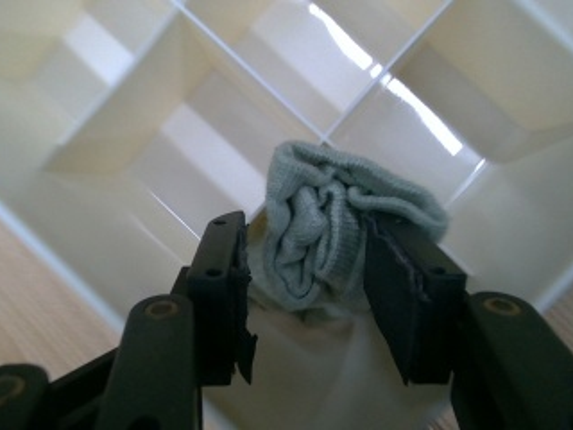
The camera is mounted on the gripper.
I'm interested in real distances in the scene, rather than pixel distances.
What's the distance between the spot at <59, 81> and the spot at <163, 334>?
Straight line: 0.147 m.
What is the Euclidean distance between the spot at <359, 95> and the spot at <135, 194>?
About 0.101 m.
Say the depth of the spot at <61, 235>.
It's roughly 0.097 m from the lens.
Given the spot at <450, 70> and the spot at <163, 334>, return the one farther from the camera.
The spot at <450, 70> is the more distant one.
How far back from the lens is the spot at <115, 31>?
Estimated at 0.159 m.
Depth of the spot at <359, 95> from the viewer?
Maybe 0.154 m.
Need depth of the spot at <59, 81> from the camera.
I'd say 0.161 m.
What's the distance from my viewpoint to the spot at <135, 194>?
It's roughly 0.163 m from the lens.
